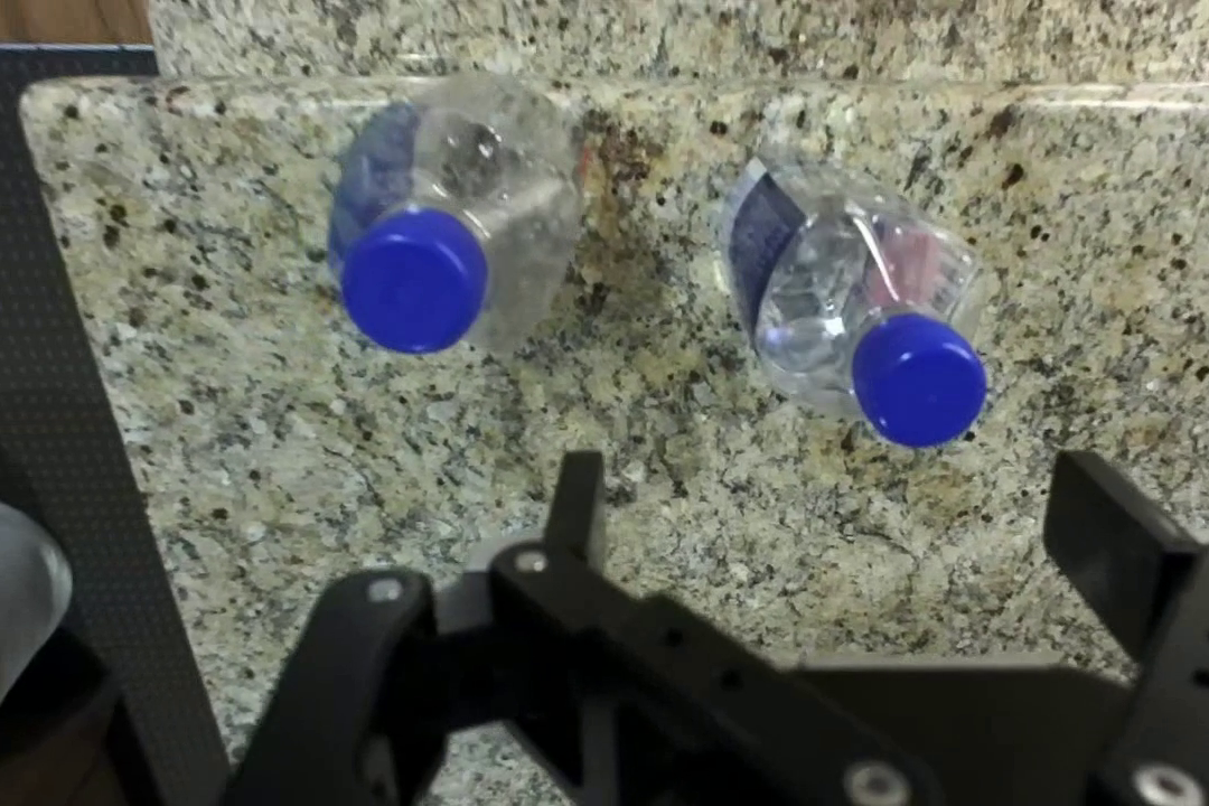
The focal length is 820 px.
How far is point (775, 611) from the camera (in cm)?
45.6
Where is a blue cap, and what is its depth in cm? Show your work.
Location: (418, 272)
Opposite edges: (365, 332), (468, 229)
Apparent size = sqrt((468 - 365)**2 + (332 - 229)**2) = 146 px
Actual size ~ 3.3 cm
Depth = focal length * actual size / apparent size = 820 * 3.3 / 146 = 18.5 cm
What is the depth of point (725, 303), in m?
0.377
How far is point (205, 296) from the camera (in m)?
0.360
